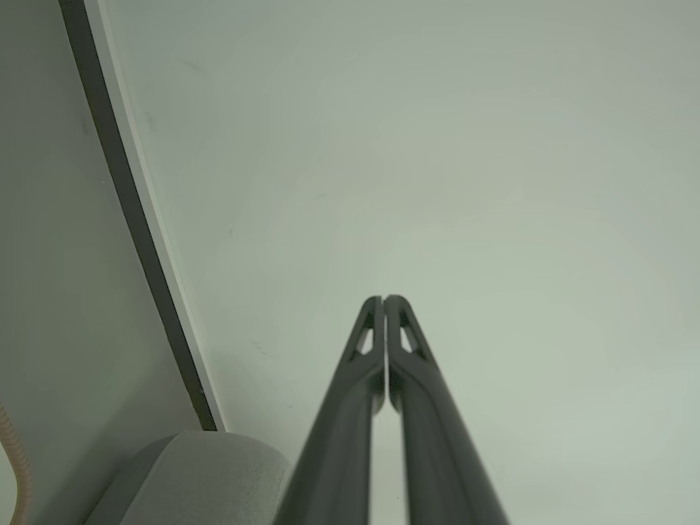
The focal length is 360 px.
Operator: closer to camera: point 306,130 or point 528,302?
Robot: Point 306,130.
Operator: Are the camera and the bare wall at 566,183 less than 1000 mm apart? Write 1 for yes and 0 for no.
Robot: 1
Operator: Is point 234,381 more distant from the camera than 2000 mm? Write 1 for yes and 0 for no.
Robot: 0
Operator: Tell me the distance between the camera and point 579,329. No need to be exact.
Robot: Approximately 706 mm.
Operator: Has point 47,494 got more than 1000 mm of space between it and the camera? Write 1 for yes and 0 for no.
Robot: 0
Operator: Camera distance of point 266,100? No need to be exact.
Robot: Approximately 585 mm.
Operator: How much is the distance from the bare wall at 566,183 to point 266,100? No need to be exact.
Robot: Approximately 519 mm.
